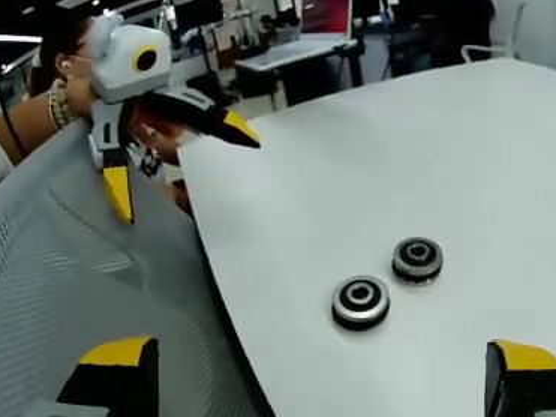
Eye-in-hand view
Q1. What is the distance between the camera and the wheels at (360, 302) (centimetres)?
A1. The camera is 21.5 centimetres from the wheels at (360, 302).

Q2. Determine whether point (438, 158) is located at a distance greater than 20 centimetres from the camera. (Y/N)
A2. Y

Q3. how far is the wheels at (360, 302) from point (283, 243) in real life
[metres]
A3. Straight line: 0.118 metres.

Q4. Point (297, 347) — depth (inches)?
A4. 8.7 inches, roughly.

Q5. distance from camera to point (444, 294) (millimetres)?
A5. Point (444, 294) sits about 218 millimetres away.

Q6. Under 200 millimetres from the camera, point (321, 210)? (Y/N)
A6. N

